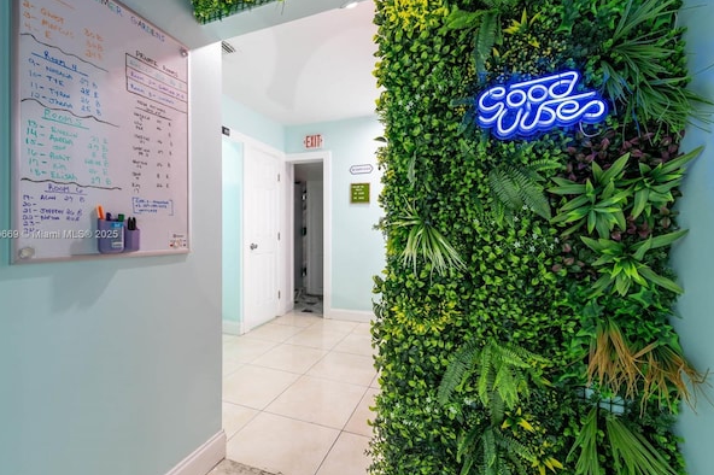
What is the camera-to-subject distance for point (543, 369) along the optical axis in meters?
1.05

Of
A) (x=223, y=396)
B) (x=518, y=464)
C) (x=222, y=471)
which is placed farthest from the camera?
(x=223, y=396)

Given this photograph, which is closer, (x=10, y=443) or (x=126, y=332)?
(x=10, y=443)

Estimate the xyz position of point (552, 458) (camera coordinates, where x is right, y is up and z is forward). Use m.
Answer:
(0.66, -0.75, 1.04)

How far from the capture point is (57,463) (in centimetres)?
102

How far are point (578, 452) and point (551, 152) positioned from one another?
1.01 m

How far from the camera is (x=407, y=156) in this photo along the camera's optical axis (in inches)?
45.7

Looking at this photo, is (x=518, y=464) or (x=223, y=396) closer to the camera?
(x=518, y=464)

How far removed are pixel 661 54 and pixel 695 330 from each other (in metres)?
0.80

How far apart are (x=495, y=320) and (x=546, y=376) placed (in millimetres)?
249

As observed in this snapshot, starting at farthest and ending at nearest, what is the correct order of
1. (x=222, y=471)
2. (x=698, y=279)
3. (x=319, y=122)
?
(x=319, y=122) → (x=222, y=471) → (x=698, y=279)

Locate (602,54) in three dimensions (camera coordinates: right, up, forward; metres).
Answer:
(0.78, 0.58, 0.97)

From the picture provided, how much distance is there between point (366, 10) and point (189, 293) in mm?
2100

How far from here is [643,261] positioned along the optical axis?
0.96 m

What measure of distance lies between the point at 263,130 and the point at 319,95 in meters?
0.96

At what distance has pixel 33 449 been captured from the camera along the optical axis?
961 mm

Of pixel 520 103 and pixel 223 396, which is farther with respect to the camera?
pixel 223 396

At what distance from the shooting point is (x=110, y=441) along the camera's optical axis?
1.18 metres

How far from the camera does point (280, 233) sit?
169 inches

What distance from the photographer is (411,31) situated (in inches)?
44.5

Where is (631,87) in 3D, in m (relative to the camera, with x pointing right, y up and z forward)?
(0.83, 0.46, 0.93)

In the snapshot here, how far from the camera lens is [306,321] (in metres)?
4.15

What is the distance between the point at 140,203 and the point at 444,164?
49.9 inches
